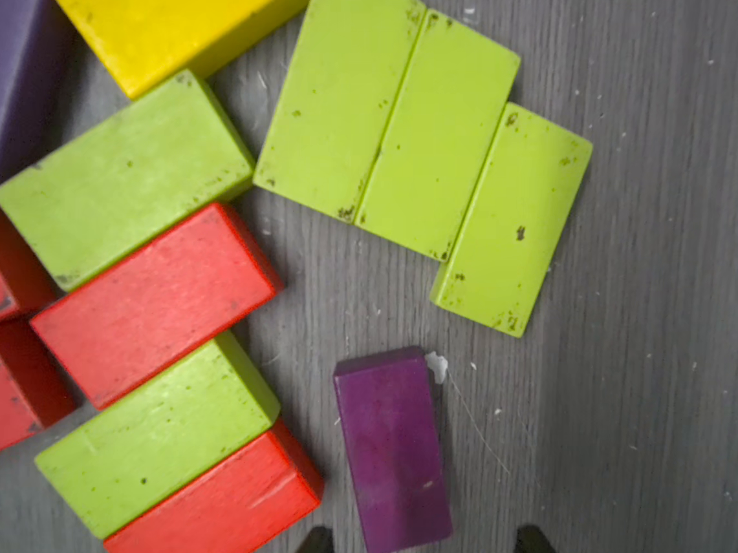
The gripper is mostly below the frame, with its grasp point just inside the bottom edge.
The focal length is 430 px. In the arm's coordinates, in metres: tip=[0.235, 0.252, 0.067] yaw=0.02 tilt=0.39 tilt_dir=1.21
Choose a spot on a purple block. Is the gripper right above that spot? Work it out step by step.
Purple block: pixel (383, 391)
Going straight down, the gripper lands at: (416, 458)
Offset right in the picture ≈ -0.011 m
Offset up in the picture ≈ 0.020 m
Picture right, in the arm's axes = (cos(yaw), sin(yaw)) = (cos(0.02), sin(0.02)) = (1.000, 0.020)
Picture up, in the arm's axes = (-sin(yaw), cos(yaw)) = (-0.020, 1.000)
Move = offset right · picture right + offset up · picture up = -0.011 · (1.000, 0.020) + 0.020 · (-0.020, 1.000) = (-0.011, 0.020) m
Target = tip + move = (0.235, 0.252) + (-0.011, 0.020) = (0.224, 0.272) m
Length of the move = √((-0.011)² + 0.020²) = 0.023 m
Lined up (within 0.02 m)? 0.023 ≥ 0.02, so no
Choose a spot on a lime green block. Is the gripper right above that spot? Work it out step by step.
Lime green block: pixel (163, 159)
Going straight down, the gripper lands at: (416, 458)
Offset right in the picture ≈ -0.068 m
Offset up in the picture ≈ 0.081 m
Picture right, in the arm's axes = (cos(yaw), sin(yaw)) = (cos(0.02), sin(0.02)) = (1.000, 0.020)
Picture up, in the arm's axes = (-sin(yaw), cos(yaw)) = (-0.020, 1.000)
Move = offset right · picture right + offset up · picture up = -0.068 · (1.000, 0.020) + 0.081 · (-0.020, 1.000) = (-0.070, 0.080) m
Target = tip + move = (0.235, 0.252) + (-0.070, 0.080) = (0.165, 0.332) m
Length of the move = √((-0.070)² + 0.080²) = 0.106 m
Lined up (within 0.02 m)? 0.106 ≥ 0.02, so no
